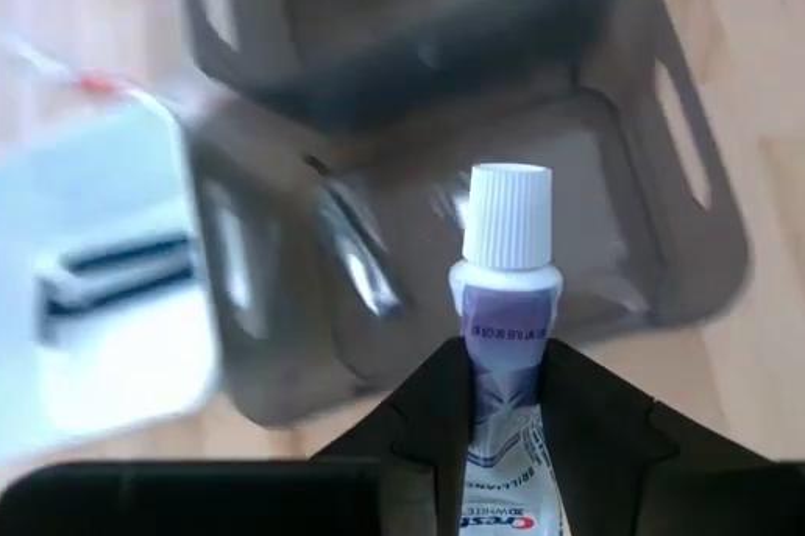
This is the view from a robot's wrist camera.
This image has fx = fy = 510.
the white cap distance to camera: 0.09 meters
